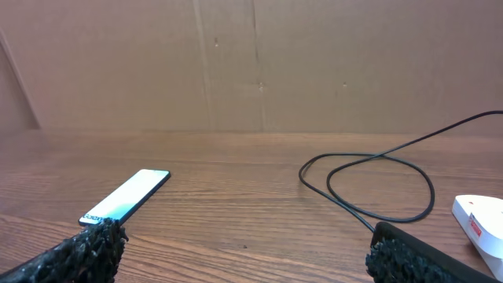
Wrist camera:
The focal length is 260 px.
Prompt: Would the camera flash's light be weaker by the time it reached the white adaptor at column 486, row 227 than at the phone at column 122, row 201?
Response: no

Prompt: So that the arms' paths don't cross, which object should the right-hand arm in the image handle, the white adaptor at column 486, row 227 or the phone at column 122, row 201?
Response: the white adaptor

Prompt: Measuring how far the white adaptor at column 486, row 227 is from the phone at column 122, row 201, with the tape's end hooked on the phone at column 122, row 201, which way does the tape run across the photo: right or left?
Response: right

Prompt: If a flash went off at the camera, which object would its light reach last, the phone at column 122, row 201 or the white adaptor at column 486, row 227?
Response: the phone

